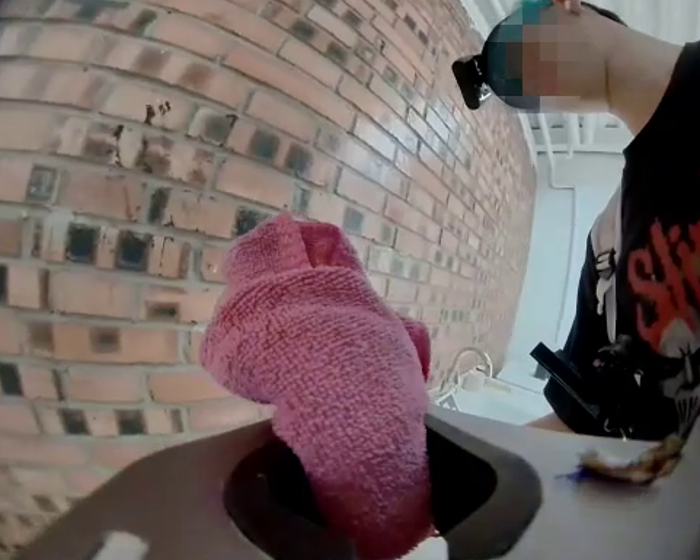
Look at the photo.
Q: Depth-wise, the pink cloth @ (x=329, y=376) or pixel (x=524, y=159): which comes first?
A: The pink cloth @ (x=329, y=376).
Q: please estimate depth for pixel (x=283, y=367)
A: Approximately 2.8 inches.
Q: camera to pixel (x=217, y=166) distance pls
A: Approximately 10.7 inches.
